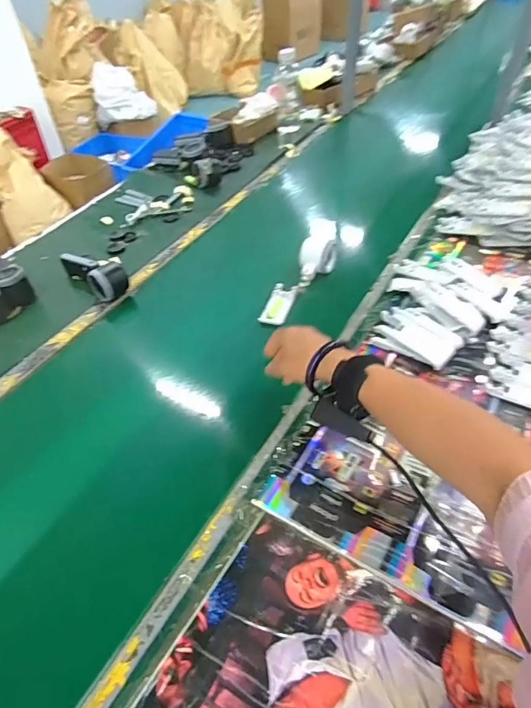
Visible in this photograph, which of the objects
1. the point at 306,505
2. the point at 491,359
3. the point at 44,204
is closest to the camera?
the point at 306,505

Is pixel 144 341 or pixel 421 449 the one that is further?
pixel 144 341

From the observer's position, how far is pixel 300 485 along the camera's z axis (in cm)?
50.3

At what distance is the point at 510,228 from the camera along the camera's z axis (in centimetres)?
85.0

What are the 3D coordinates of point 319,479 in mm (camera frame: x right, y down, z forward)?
(64, 153, 506)

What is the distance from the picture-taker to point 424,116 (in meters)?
2.435

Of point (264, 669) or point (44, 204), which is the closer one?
point (264, 669)

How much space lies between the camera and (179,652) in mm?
381

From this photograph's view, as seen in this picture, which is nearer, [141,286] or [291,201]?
[141,286]

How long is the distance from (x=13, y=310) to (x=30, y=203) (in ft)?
5.892

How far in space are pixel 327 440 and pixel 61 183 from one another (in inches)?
98.73

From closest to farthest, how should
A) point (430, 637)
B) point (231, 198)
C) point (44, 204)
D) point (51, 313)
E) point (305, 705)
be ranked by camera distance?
point (305, 705)
point (430, 637)
point (51, 313)
point (231, 198)
point (44, 204)

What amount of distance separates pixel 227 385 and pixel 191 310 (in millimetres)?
169

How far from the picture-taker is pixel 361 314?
734mm

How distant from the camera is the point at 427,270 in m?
0.776

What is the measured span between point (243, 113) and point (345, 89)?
324 millimetres

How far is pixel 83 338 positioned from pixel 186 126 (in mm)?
1753

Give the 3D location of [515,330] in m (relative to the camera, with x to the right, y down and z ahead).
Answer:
(0.374, -0.031, 0.672)

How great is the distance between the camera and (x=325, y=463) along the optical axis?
52.2cm

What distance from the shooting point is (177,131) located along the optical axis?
2165 mm

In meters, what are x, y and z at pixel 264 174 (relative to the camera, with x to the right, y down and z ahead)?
(-0.007, -0.449, 1.147)

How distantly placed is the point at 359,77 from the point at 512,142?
2.489 feet

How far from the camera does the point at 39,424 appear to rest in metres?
0.687
